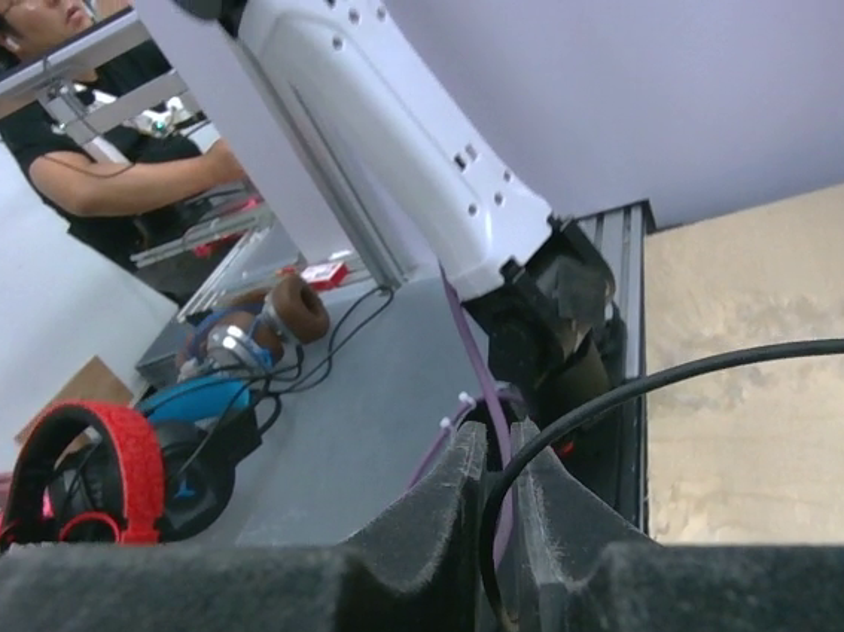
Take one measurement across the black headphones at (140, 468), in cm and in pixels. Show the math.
True size ≈ 18.4 cm
Endpoints: (11, 486), (230, 456)
Apparent size = √((230 − 11)² + (486 − 456)²) = 221 px
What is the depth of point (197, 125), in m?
1.325
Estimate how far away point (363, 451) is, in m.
0.555
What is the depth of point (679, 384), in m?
0.478
